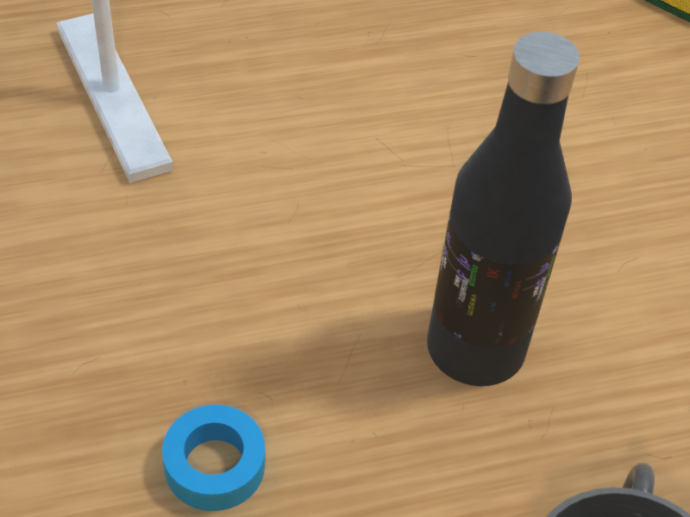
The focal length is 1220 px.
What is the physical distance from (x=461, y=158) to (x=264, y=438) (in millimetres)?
255

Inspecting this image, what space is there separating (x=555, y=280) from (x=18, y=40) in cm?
42.0

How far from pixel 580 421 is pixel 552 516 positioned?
0.527 ft

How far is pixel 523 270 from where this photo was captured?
2.068 feet

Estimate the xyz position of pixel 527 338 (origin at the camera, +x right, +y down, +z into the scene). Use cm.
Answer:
(10.4, 4.5, 69.4)

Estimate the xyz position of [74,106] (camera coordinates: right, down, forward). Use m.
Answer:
(-0.186, -0.105, 0.840)

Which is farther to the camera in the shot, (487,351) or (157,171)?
(157,171)

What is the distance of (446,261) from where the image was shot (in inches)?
25.95

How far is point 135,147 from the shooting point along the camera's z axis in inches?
31.60

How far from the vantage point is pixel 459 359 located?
70.0 centimetres

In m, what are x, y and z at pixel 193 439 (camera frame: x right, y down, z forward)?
(-0.083, 0.099, 0.671)

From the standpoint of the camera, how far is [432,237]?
30.86 inches

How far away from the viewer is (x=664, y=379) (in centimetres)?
72.4

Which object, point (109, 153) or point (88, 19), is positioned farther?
point (88, 19)

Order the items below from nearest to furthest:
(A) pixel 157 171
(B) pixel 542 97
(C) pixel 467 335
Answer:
(B) pixel 542 97
(C) pixel 467 335
(A) pixel 157 171

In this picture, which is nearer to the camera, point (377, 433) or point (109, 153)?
point (377, 433)

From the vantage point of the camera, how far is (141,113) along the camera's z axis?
2.700ft

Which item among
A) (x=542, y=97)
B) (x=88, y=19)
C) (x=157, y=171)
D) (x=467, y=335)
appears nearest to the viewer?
(x=542, y=97)

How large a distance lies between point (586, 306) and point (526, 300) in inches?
4.49

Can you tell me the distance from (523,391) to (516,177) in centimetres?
17.1

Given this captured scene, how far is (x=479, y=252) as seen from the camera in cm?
62.5

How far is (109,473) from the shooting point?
0.666m

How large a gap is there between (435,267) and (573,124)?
16.8 cm
